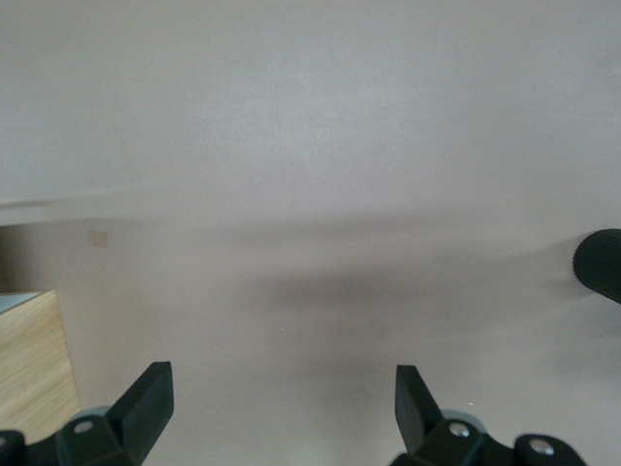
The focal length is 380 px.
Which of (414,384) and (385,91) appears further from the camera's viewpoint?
(385,91)

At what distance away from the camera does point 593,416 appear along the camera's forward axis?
1.939 ft

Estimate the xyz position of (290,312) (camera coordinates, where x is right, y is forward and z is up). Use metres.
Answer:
(-0.029, 0.568, -0.119)

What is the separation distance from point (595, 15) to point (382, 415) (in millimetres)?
635

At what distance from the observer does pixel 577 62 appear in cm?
49.6

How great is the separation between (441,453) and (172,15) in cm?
56.7

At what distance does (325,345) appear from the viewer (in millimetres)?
578

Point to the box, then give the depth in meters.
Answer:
(26, 370), 0.506 meters

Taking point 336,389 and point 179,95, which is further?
point 336,389

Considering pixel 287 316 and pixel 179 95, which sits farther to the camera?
pixel 287 316

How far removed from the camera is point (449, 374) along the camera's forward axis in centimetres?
58.2

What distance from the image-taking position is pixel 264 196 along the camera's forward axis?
21.15 inches

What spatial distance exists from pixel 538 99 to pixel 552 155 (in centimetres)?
7.9

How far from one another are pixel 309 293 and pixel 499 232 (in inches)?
11.36

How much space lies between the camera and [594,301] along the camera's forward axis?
557 millimetres

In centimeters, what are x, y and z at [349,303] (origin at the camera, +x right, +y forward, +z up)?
(5.8, 56.4, -10.5)

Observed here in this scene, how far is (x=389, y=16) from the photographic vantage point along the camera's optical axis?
49.0 cm

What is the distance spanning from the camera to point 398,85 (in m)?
0.51
